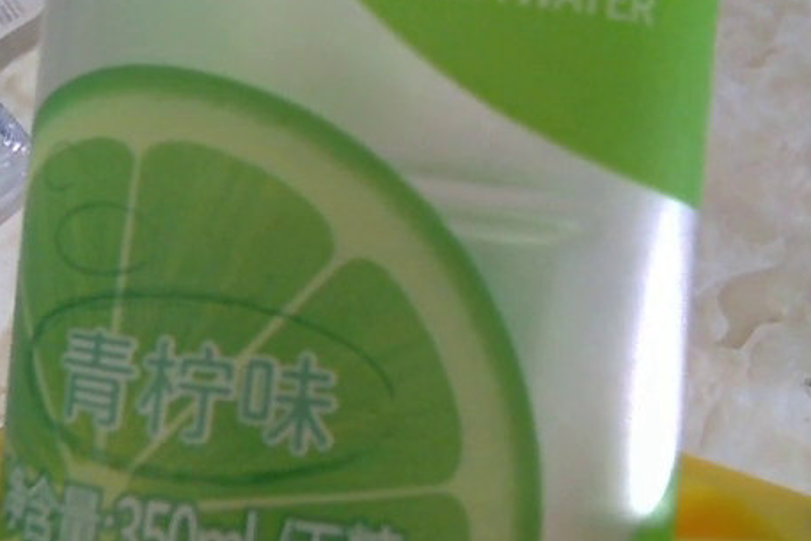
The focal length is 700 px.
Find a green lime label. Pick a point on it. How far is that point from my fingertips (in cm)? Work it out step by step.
Where the fingertips would meet: pixel (313, 448), depth ~ 9.4 cm
Green lime label: pixel (270, 405), depth ~ 4.6 cm
Forward = object depth - fingertip depth = 4.6 - 9.4 = -4.8 cm
Right of the fingertips ~ -0.3 cm
Down from the fingertips ~ -2.0 cm
Distance = sqrt(forward**2 + right**2 + down**2) = sqrt((-4.8)**2 + (-0.3)**2 + (-2.0)**2) = 5.2 cm
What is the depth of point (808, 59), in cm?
35.2
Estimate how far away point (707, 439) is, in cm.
29.2
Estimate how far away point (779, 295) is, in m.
0.315
